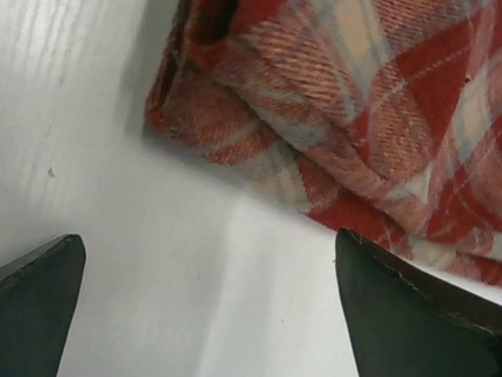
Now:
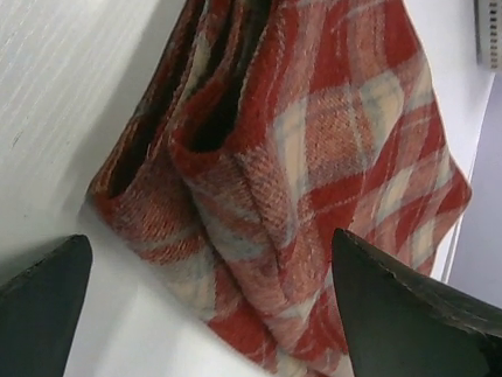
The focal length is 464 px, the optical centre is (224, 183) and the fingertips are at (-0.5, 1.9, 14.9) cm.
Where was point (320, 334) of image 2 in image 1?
[461, 213]
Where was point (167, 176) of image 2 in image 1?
[203, 77]
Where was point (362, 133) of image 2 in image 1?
out of view
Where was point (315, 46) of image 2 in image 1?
out of view
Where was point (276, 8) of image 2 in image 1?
out of view
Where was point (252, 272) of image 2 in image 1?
[328, 156]
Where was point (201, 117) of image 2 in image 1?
[213, 8]
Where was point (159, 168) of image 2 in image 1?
[192, 72]
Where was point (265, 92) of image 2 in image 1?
out of view
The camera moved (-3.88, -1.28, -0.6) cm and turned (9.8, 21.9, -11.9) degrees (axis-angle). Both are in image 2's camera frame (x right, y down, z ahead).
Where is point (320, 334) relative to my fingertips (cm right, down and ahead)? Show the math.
Match in image 1: (461, 213)
Lens distortion: small
Corrected for the turn = (461, 213) rotated by (-9.8, -21.9, 11.9) degrees = (253, 315)
Disparity in x = 253 - 320 = -67 px
Pixels from centre = 253 - 224 = 29 px
Depth = (focal length × move right - pixels from centre × move ahead) / disparity = (464 × (-3.88) - 29 × (-0.6)) / (-67) = (-1800.32 - (-17.4)) / (-67) = -1782.92 / (-67) = 26.6 cm
Right of the camera = (x - centre x) × depth / focal length = (320 - 224) × 26.6 / 464 = 5.5 cm
Down from the camera = (y - centre y) × depth / focal length = (334 - 183) × 26.6 / 464 = 8.7 cm
From the fingertips = (right, down, depth) - fingertips = (5.5, 8.7, 26.6) - (-0.5, 1.9, 14.9) = (6.0, 6.8, 11.7) cm
Between the fingers? no
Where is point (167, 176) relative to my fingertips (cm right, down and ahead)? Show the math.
Match in image 1: (203, 77)
Lens distortion: small
Corrected for the turn = (203, 77) rotated by (-9.8, -21.9, 11.9) degrees = (33, 131)
Disparity in x = 33 - 167 = -134 px
Pixels from centre = 33 - 224 = -191 px
Depth = (focal length × move right - pixels from centre × move ahead) / disparity = (464 × (-3.88) - (-191) × (-0.6)) / (-134) = (-1800.32 - 114.6) / (-134) = -1914.92 / (-134) = 14.3 cm
Right of the camera = (x - centre x) × depth / focal length = (167 - 224) × 14.3 / 464 = -1.8 cm
Down from the camera = (y - centre y) × depth / focal length = (176 - 183) × 14.3 / 464 = -0.2 cm
From the fingertips = (right, down, depth) - fingertips = (-1.8, -0.2, 14.3) - (-0.5, 1.9, 14.9) = (-1.3, -2.1, -0.6) cm
Between the fingers? no
